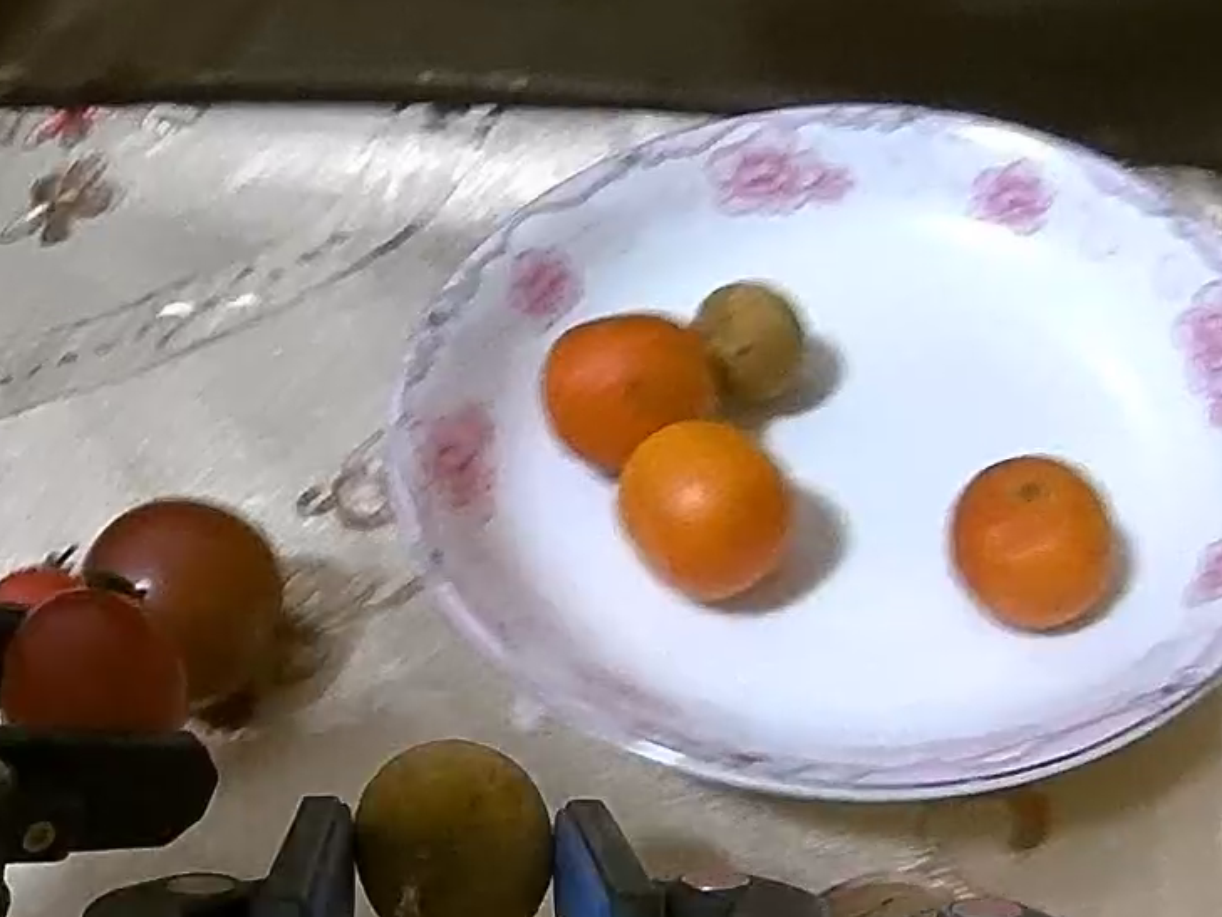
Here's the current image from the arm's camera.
To stop the red fruit @ <89, 659> from being pushed sideways into the orange fruit @ <704, 500>, which side of the red fruit @ <89, 659> should a stopper go on, left or right, as the camera sees it?

right

Should a gripper that must stay clear of the orange fruit @ <704, 500> avoid moving left from the red fruit @ <89, 659>, as seen by the camera?

no

Scanning upward from the bottom edge of the image, which of the orange fruit @ <704, 500> or the red fruit @ <89, 659> do you hit first?

the red fruit

